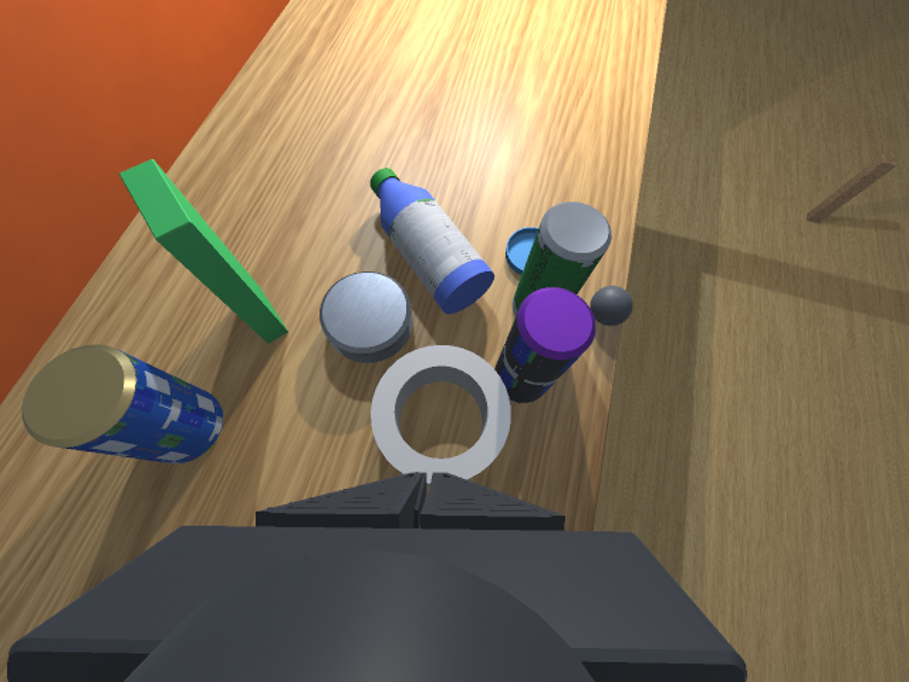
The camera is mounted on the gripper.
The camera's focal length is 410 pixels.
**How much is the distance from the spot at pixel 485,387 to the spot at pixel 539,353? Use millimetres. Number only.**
86

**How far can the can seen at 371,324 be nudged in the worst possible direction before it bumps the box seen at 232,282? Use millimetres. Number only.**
38

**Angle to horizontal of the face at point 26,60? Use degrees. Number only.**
90

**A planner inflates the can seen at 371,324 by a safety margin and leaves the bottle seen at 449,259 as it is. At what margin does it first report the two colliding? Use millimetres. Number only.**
19

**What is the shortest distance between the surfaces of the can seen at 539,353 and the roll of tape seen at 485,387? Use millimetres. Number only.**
4

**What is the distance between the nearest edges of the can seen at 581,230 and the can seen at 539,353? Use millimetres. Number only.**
25

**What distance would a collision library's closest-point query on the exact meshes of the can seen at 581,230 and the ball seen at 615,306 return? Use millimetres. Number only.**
23

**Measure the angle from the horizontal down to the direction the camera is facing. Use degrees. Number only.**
68

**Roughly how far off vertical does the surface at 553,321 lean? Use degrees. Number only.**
90

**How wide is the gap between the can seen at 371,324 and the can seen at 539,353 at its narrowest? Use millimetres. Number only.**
89

